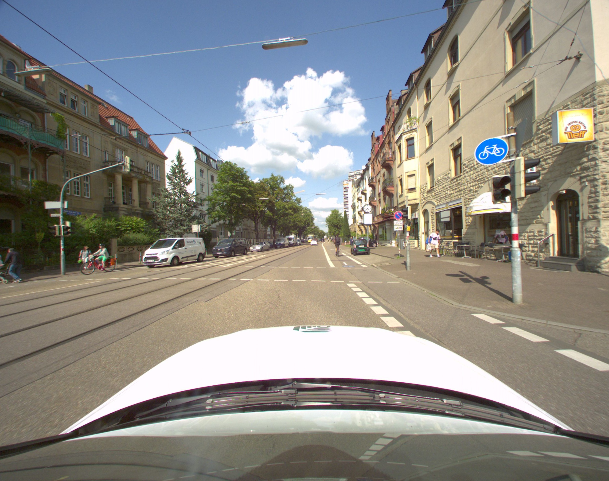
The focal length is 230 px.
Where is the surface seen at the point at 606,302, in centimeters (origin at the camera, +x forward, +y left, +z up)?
(463, -604, -128)

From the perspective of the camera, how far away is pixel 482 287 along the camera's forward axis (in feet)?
20.6

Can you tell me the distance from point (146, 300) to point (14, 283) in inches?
421

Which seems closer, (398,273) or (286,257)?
(398,273)

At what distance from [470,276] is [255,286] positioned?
7202mm

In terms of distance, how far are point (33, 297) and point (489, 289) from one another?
514 inches

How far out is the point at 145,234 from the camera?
2258 centimetres

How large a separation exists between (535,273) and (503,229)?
8.11 m

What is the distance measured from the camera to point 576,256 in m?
7.79

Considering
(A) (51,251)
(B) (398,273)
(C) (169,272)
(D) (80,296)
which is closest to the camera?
(D) (80,296)

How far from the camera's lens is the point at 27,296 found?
693cm

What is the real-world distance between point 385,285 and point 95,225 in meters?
21.1

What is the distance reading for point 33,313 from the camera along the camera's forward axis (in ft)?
16.7

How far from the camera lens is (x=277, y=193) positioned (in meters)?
51.7

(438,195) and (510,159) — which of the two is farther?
(438,195)

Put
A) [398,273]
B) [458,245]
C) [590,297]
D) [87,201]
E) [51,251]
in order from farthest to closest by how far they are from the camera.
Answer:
[87,201], [51,251], [458,245], [398,273], [590,297]

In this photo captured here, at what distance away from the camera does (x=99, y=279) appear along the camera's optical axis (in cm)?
1024

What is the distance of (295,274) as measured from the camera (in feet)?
32.4

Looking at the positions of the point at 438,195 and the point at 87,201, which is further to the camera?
the point at 87,201

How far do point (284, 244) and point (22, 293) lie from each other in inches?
1382

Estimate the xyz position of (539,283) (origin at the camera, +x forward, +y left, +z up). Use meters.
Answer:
(6.31, -6.38, -1.21)

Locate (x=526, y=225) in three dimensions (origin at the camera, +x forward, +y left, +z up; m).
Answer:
(9.66, -9.23, 0.57)

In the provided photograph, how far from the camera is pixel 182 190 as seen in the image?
2705 centimetres
